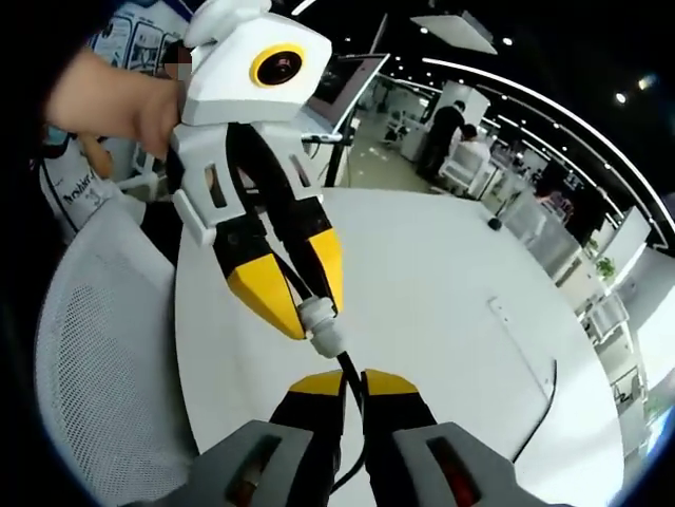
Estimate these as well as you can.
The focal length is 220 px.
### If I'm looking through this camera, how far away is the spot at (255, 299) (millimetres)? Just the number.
95

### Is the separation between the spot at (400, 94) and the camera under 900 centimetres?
yes

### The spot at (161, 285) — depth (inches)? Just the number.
9.8

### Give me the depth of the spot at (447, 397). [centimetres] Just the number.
25.7

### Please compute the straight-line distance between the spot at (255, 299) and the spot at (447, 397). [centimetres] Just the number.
30.6

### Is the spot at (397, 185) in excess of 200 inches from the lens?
no

